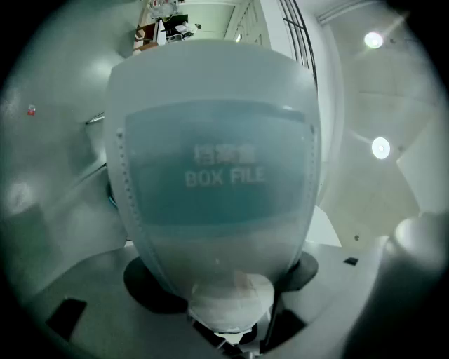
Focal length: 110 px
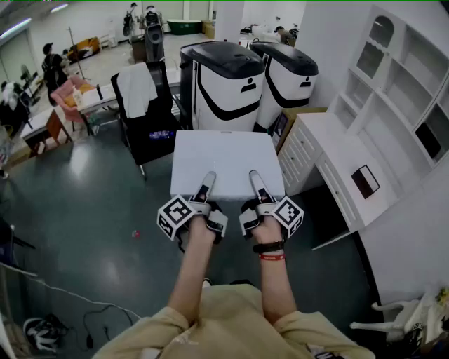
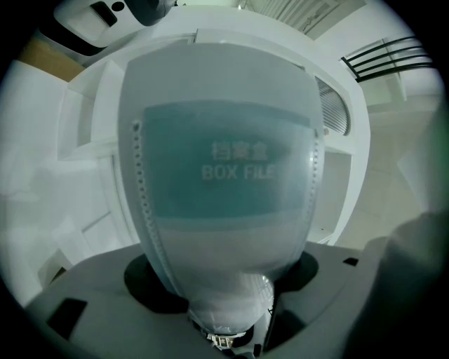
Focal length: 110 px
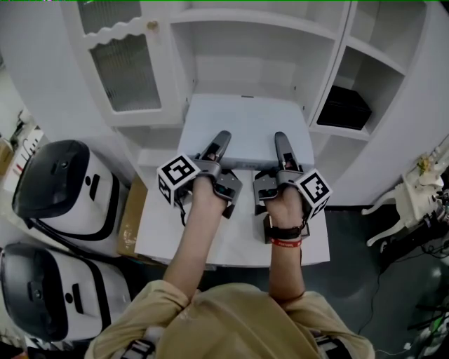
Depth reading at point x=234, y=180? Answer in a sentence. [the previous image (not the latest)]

The camera is 4.2 cm from point x=234, y=180.

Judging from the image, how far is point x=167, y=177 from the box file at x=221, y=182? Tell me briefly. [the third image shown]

approx 2.2 cm

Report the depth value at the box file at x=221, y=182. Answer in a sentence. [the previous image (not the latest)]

Its depth is about 4.2 cm.

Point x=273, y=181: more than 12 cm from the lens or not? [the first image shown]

no

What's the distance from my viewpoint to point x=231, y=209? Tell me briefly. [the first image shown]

Approximately 5.4 cm.

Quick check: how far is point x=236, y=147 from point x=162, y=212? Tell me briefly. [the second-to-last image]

Straight line: 4.2 cm.

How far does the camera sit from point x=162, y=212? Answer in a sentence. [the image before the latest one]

Point x=162, y=212 sits about 4.3 cm away.

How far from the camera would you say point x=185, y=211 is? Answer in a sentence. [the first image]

I'd say 5.2 cm.

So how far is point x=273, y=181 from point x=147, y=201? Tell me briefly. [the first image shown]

Close to 6.8 cm.

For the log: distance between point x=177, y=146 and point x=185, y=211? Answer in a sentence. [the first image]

That's roughly 3.3 cm.

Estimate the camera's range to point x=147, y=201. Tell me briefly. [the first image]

4.9 cm or so.

